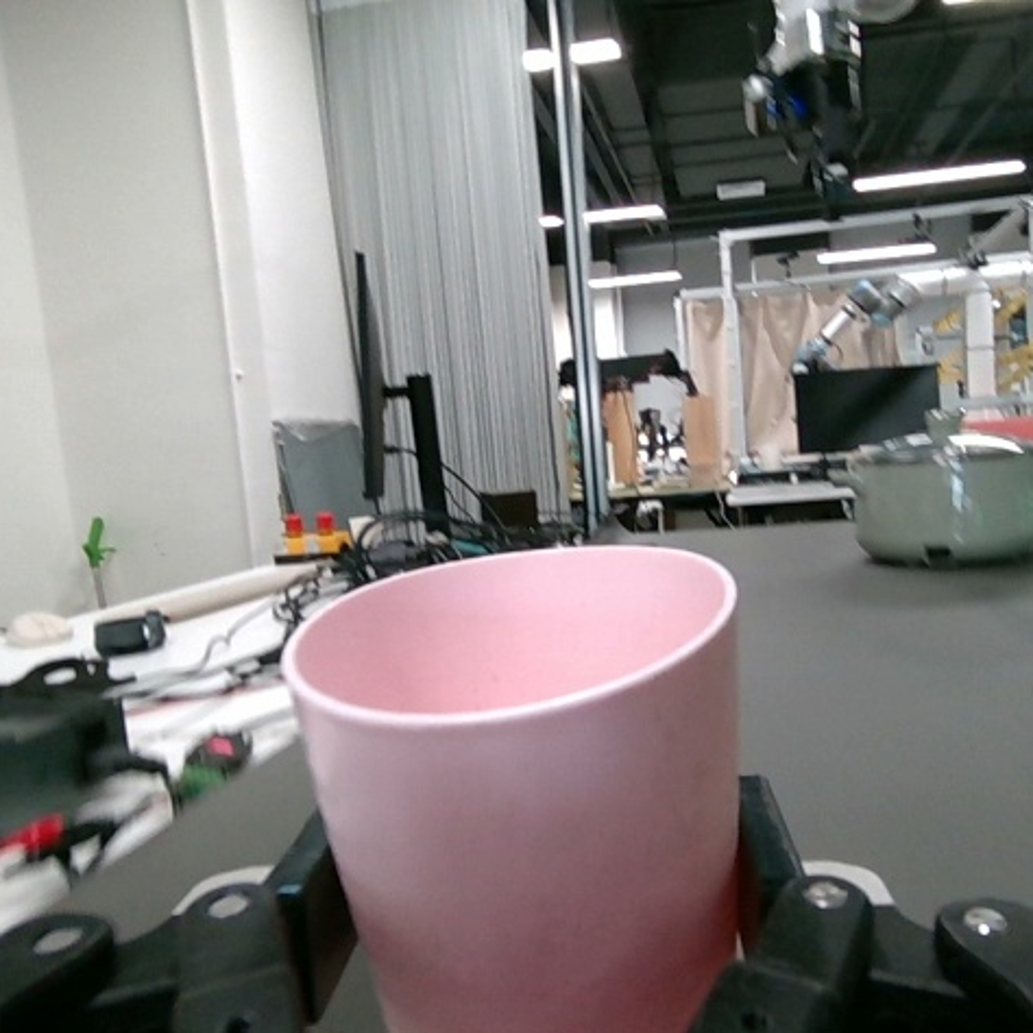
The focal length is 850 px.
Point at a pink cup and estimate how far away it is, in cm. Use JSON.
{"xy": [526, 739], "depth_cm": 9.6}
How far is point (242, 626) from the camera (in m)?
1.083
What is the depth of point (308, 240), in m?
2.760
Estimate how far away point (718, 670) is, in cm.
11.6
